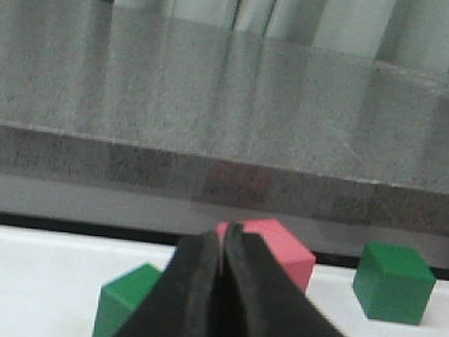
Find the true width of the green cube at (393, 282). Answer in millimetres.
63
